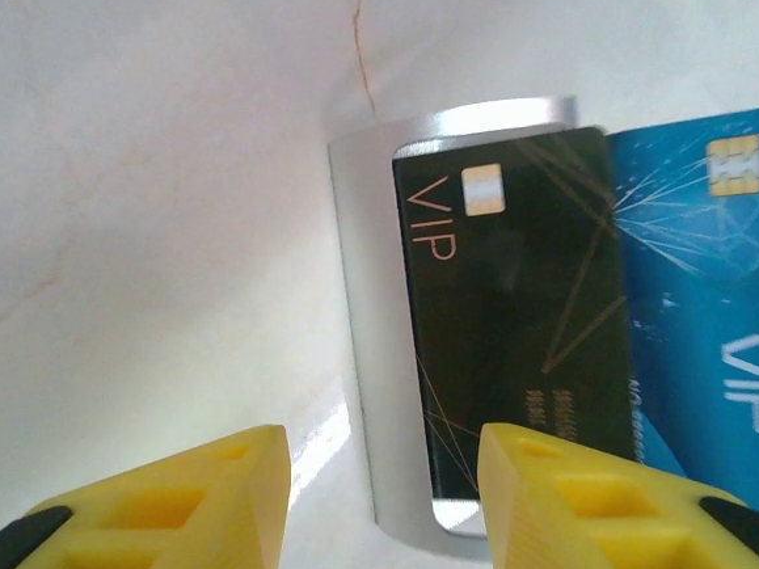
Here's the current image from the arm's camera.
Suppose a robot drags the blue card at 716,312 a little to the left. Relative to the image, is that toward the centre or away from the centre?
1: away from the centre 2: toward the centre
2
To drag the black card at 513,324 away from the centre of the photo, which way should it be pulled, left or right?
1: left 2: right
2
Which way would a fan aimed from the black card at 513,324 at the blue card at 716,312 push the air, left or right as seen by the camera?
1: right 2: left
1
